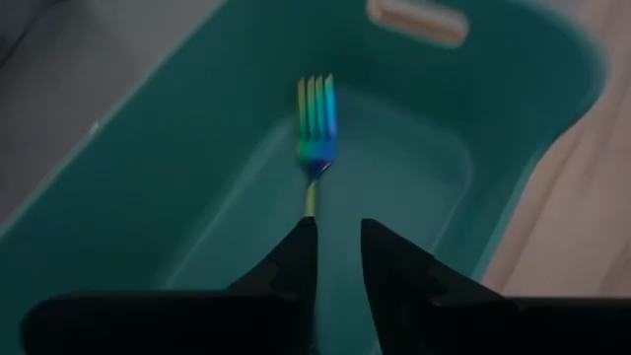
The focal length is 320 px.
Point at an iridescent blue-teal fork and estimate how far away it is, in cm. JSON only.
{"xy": [315, 118], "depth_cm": 17.5}
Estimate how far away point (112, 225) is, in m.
0.138
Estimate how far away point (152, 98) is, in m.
0.132
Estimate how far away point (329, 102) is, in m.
0.174
